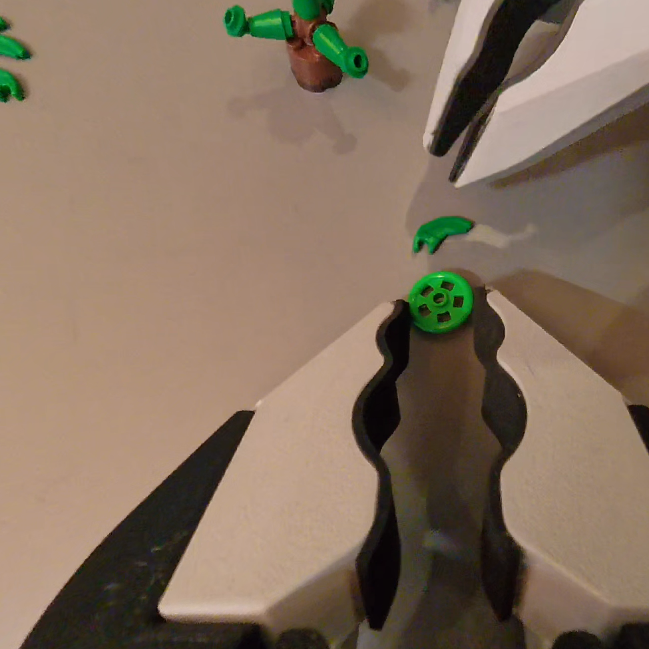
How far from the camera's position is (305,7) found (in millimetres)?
156

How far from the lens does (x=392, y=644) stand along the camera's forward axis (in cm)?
12.9

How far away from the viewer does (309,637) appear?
60mm

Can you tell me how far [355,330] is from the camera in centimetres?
12.2

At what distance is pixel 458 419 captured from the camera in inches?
5.67

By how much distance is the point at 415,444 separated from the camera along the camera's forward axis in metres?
0.144

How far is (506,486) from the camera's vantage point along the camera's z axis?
74 mm

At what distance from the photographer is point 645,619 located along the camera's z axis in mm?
54
